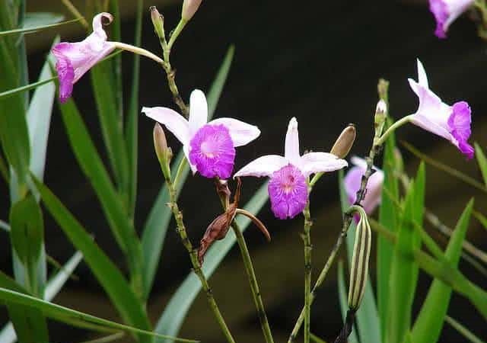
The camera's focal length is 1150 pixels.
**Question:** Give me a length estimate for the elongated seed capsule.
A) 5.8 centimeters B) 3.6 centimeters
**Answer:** A

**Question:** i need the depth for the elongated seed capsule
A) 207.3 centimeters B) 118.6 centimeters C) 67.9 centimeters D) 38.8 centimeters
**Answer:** C

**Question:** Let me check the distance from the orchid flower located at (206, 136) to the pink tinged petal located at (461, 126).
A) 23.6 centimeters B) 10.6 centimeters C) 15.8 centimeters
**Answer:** C

